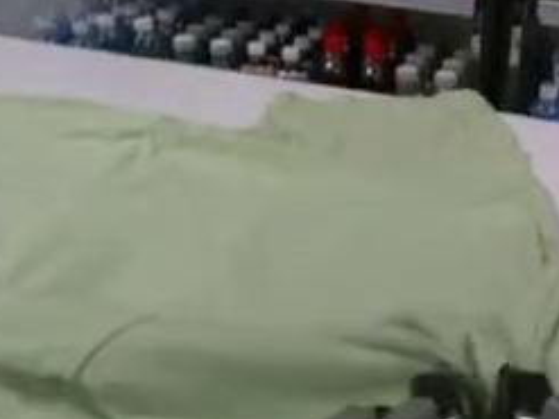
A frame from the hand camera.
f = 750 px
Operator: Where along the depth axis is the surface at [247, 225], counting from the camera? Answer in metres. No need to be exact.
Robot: 0.42 metres
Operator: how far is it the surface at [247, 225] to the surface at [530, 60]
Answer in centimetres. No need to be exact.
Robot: 93 centimetres
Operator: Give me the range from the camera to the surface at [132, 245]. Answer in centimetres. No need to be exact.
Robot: 41 centimetres
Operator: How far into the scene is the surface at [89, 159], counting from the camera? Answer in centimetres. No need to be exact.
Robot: 50 centimetres
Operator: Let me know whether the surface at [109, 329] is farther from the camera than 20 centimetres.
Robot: Yes
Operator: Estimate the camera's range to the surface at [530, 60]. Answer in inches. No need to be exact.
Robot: 47 inches
